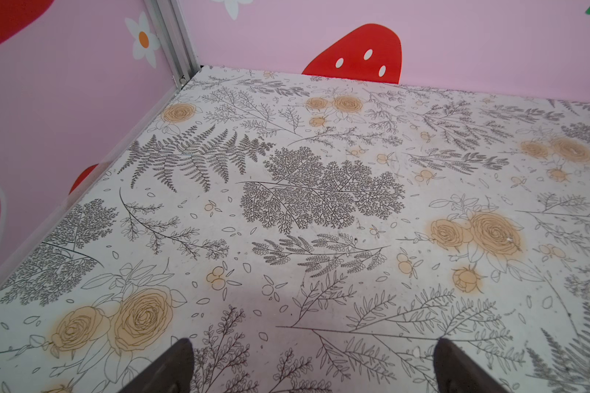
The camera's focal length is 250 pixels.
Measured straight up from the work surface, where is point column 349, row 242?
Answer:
0.0 inches.
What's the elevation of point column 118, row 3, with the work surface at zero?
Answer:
3.3 inches.
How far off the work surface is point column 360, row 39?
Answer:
1.5 inches.
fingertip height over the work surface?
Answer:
2.7 inches.
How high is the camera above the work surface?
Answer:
6.9 inches.
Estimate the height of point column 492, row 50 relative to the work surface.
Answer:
1.5 inches.
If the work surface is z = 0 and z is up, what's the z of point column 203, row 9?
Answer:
2.4 inches.
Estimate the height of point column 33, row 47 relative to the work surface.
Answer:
3.2 inches.
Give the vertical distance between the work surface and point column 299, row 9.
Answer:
2.7 inches.
